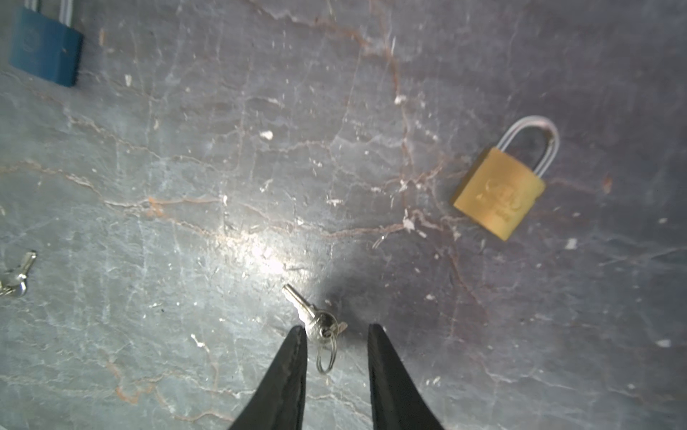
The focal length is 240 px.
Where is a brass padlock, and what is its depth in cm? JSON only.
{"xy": [499, 190], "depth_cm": 8.8}
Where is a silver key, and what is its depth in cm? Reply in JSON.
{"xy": [323, 327], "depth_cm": 11.3}
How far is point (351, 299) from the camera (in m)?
0.111
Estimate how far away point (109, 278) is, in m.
0.126
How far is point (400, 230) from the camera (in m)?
0.104
